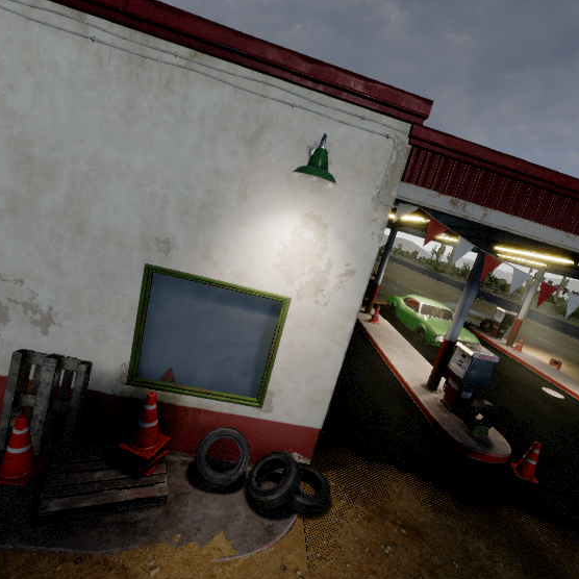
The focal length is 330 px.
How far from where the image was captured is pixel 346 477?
498cm

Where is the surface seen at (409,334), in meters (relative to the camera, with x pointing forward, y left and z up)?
(13.55, -5.02, -1.89)

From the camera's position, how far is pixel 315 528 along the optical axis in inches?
157

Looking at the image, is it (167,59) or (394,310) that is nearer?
(167,59)

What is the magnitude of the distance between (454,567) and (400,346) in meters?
7.57

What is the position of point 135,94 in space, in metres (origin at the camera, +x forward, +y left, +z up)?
(3.52, 1.55, 1.98)

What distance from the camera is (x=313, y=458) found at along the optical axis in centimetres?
520

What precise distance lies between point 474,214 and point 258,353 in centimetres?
321

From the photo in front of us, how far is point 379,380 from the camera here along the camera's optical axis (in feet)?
27.9

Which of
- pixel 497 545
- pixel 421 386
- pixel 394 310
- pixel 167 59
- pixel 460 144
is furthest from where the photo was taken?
pixel 394 310

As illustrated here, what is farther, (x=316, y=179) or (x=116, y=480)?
(x=116, y=480)

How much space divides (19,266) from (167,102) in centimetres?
244

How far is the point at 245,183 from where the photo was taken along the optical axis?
3.78 meters

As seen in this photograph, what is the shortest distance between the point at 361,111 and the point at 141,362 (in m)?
3.97

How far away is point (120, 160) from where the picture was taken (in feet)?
12.0

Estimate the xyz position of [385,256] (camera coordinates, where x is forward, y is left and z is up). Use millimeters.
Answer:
(13702, -4030, 1355)

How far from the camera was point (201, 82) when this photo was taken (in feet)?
11.6

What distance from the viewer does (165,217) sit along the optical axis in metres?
3.82

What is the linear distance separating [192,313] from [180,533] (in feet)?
7.84

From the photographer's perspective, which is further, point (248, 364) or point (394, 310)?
point (394, 310)

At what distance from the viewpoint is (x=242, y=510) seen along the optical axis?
3.98m

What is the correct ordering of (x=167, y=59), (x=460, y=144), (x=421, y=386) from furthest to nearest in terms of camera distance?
(x=421, y=386), (x=460, y=144), (x=167, y=59)

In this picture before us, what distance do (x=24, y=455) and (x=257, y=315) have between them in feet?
9.71
